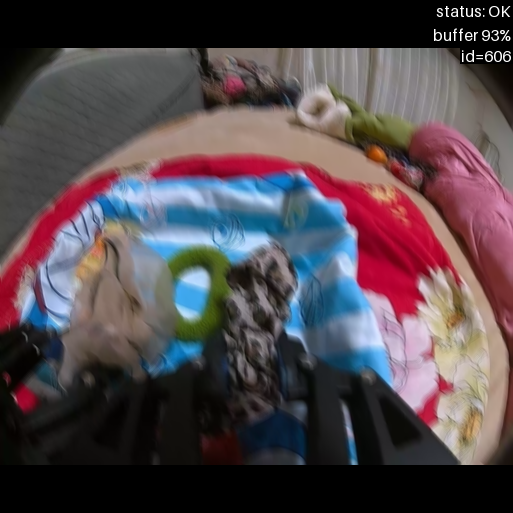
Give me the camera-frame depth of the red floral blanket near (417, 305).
15.6cm.
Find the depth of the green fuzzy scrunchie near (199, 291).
16.1cm.
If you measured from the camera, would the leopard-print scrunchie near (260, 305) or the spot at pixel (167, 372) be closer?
The spot at pixel (167, 372).
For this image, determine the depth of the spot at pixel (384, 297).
16.3cm.
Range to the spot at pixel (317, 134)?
56.9cm.
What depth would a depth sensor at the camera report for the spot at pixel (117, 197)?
18.6cm.
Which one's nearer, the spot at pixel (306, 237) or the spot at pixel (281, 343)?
The spot at pixel (281, 343).
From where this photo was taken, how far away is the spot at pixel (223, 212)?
18.4cm.
